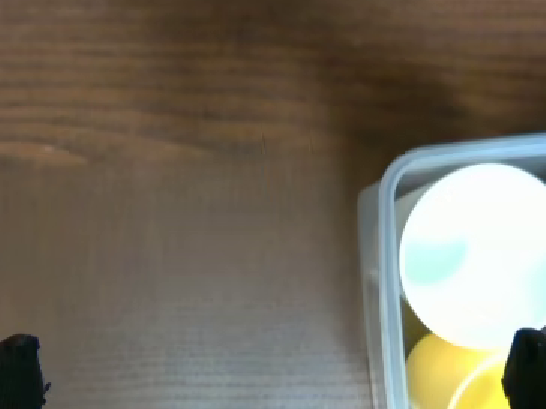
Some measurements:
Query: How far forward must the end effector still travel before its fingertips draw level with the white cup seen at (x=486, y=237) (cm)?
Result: roughly 11.2 cm
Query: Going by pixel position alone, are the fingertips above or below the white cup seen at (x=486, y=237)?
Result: below
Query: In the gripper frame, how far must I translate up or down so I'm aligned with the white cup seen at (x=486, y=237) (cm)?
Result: down: 4.3 cm
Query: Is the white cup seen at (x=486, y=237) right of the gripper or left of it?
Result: right
